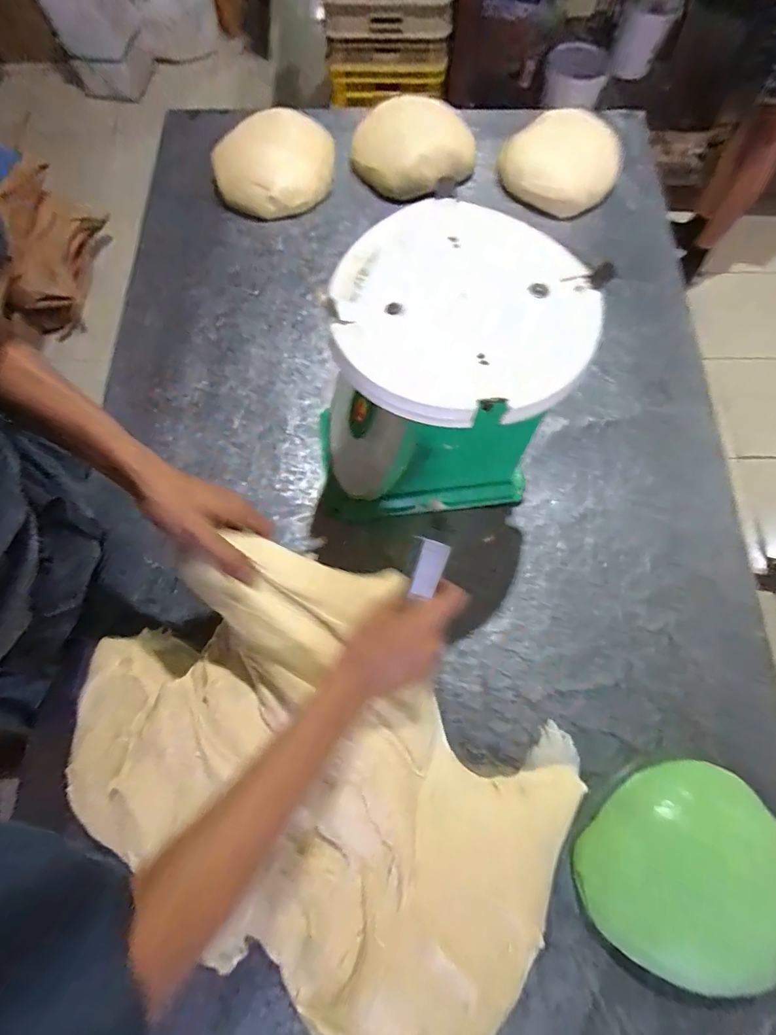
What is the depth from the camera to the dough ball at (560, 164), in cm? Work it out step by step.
Edges: (496, 164), (622, 164)
Physical span parallel to the image plane ≈ 21.8 cm
Span in pixels = 622 − 496 = 126 px
Focal length ≈ 470 px
Depth = focal length × physical span ÷ span in pixels = 470 × 21.8 ÷ 126 = 81.3 cm
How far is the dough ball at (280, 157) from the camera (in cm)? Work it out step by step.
Edges: (211, 164), (335, 164)
Physical span parallel to the image plane ≈ 20.5 cm
Span in pixels = 335 − 211 = 124 px
Depth = focal length × physical span ÷ span in pixels = 470 × 20.5 ÷ 124 = 77.7 cm
